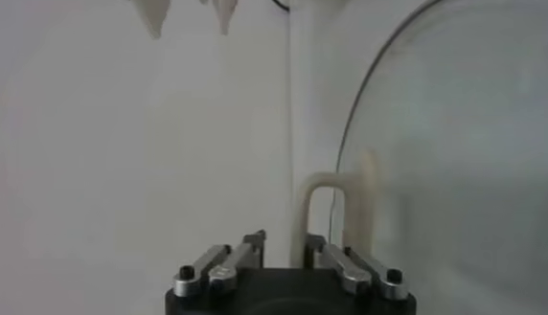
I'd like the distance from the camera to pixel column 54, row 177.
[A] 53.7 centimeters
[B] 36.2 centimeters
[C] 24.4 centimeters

[A] 53.7 centimeters

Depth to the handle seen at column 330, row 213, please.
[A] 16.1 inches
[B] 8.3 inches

[A] 16.1 inches

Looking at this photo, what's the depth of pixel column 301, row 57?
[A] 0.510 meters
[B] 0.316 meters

[A] 0.510 meters

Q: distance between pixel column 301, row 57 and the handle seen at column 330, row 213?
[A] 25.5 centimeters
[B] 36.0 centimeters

[A] 25.5 centimeters

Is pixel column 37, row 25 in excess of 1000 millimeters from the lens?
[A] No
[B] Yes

[A] No

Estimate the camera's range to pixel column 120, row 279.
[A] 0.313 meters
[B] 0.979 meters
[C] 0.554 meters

[C] 0.554 meters

